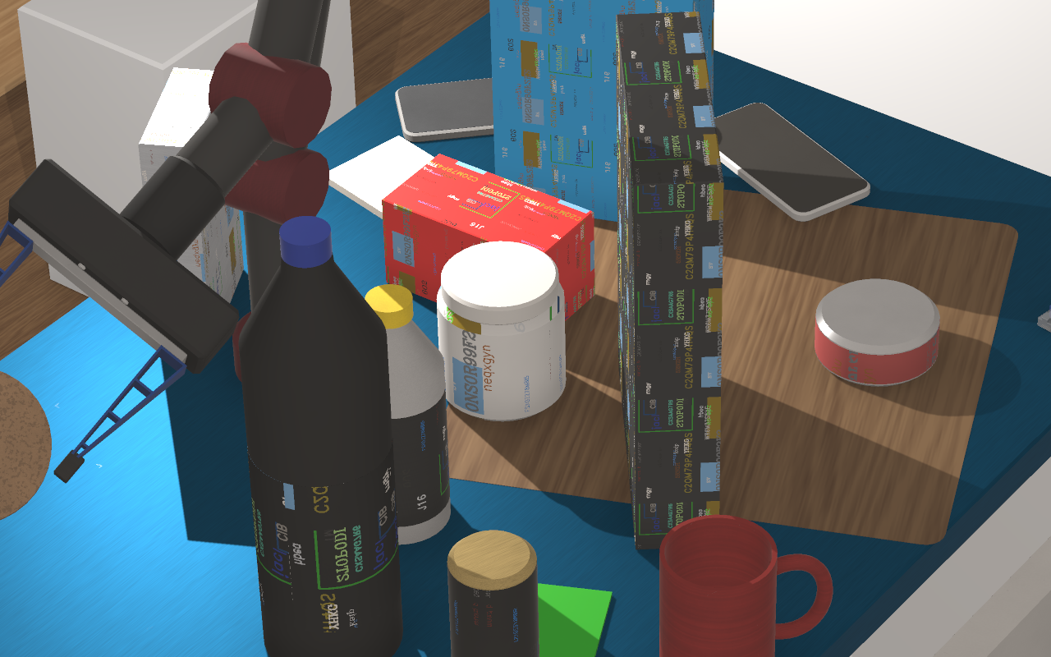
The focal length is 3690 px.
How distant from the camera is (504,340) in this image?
2.447m

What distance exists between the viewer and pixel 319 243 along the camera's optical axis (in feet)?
6.991

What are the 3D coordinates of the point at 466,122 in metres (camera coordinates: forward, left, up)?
(2.774, 0.044, 0.155)

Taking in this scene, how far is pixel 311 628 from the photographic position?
2.267m

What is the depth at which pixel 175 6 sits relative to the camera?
12.912ft

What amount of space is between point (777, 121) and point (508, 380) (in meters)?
0.406

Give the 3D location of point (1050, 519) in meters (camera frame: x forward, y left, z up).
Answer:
(3.149, -0.448, -0.163)

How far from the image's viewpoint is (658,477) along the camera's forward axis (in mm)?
2348

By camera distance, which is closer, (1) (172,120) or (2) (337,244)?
(1) (172,120)

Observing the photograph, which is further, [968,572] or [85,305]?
[968,572]

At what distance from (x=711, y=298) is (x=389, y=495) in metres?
0.232

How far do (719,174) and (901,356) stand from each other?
330mm

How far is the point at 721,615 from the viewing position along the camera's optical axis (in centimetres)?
222.1

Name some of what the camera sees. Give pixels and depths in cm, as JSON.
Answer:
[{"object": "jar", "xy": [502, 331], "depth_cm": 244.5}, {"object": "box", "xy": [479, 214], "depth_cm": 256.4}]

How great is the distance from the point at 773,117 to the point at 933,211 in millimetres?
159

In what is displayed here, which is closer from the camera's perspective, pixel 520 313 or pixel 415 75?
pixel 520 313

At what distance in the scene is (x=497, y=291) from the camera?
2451 millimetres

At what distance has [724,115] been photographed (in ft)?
9.100
